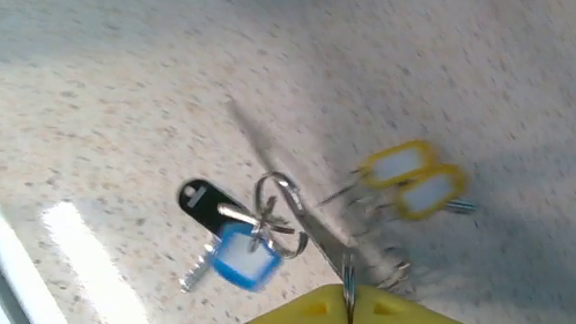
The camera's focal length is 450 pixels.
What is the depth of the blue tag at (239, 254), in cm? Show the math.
Real span ≈ 3.7 cm
Edge pixels: (220, 238), (268, 278)
Span in the image = √((268 − 220)² + (278 − 238)²) = 62 px
Distance from the camera = focal length × real span ÷ span in the image = 450 × 3.7 ÷ 62 = 26.9 cm
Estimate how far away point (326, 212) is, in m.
0.276
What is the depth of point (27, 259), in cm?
26.6
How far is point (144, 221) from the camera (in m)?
0.271
